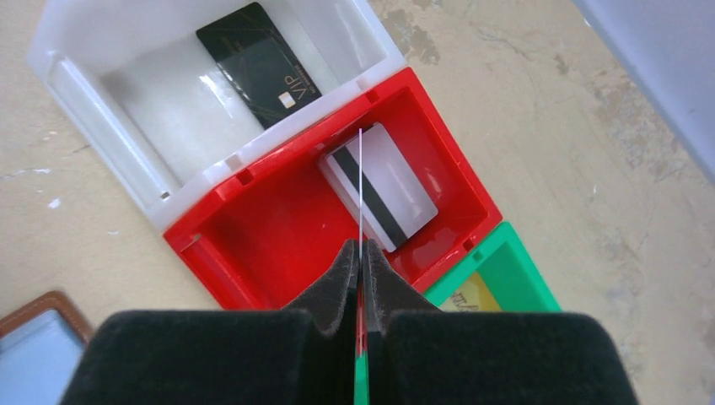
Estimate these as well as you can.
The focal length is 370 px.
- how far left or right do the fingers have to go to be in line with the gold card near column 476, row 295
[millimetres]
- right: 94 millimetres
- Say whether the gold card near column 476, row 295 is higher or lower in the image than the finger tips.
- lower
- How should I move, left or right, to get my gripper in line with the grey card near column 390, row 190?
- right
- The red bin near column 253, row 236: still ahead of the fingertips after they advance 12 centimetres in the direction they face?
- no
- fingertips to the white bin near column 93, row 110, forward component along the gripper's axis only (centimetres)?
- 8.9 centimetres
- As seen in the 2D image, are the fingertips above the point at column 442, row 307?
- yes
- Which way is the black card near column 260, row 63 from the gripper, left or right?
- left
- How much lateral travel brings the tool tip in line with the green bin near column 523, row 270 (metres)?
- right: 0.111 metres
